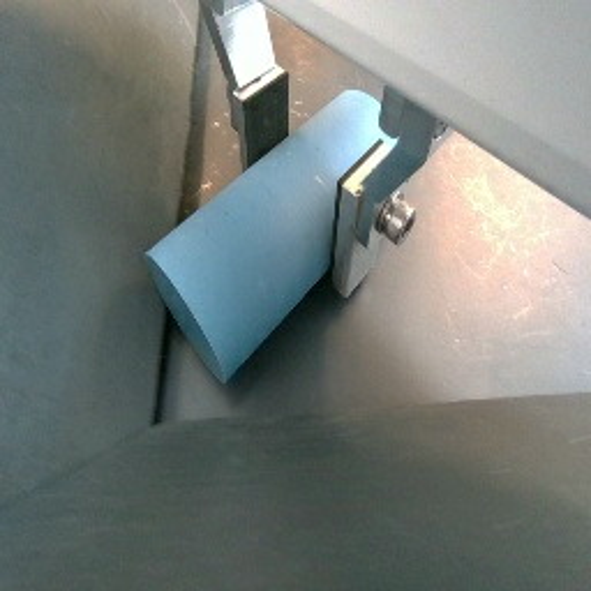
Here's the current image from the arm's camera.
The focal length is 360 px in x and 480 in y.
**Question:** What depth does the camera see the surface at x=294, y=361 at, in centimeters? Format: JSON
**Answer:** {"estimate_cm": 13.3}

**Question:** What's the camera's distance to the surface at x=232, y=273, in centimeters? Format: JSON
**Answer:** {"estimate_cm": 11.8}

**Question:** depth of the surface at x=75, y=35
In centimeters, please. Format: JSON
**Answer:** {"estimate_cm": 14.2}

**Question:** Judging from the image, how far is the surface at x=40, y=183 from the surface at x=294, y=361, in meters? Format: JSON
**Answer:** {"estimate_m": 0.095}

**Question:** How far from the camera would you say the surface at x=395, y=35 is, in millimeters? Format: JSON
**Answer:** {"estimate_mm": 69}

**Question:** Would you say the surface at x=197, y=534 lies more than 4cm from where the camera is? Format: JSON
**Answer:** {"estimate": true}

